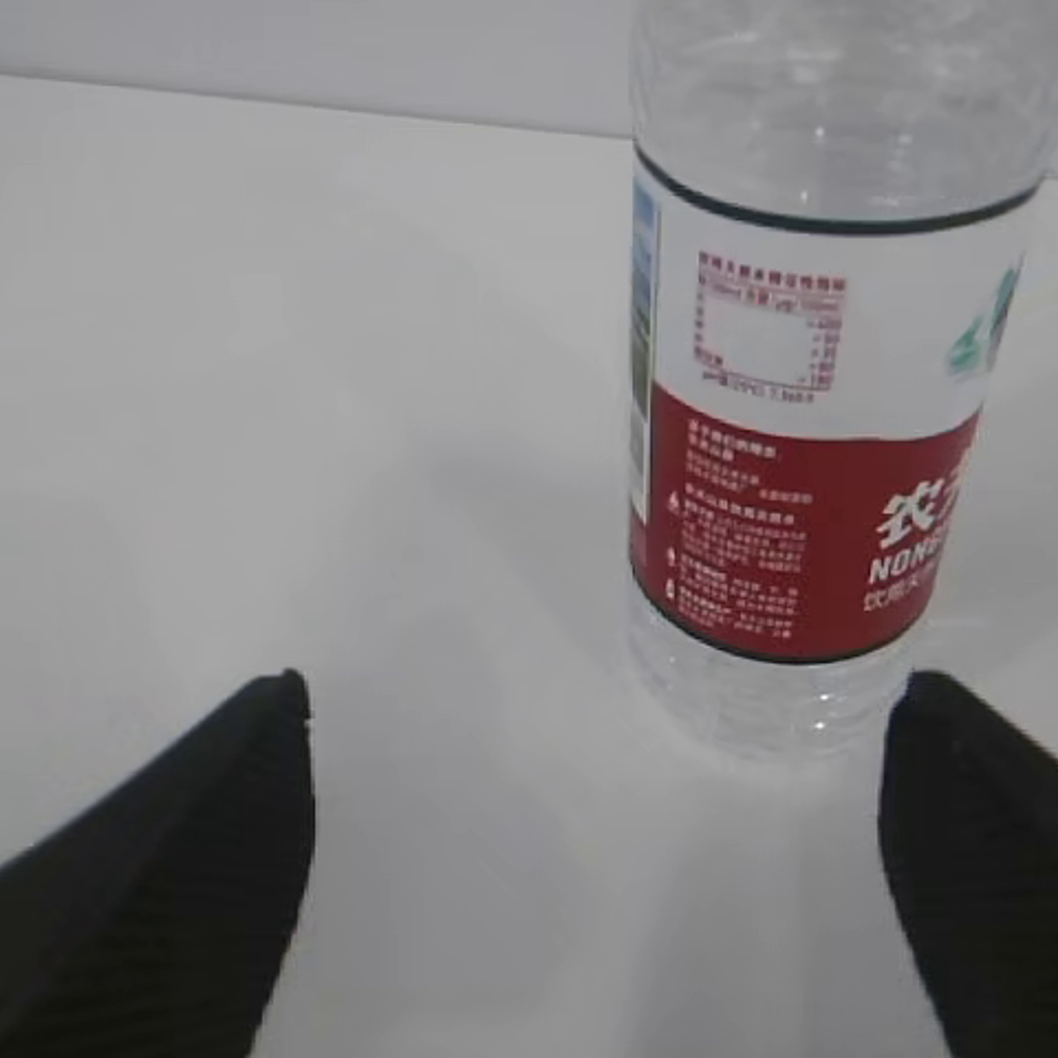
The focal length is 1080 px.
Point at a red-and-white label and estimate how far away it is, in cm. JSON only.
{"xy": [810, 369], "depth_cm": 16.1}
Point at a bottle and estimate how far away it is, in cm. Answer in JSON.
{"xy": [845, 155], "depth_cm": 14.3}
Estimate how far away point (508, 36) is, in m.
0.461
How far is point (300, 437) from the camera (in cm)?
31.8
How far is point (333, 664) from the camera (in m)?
0.253
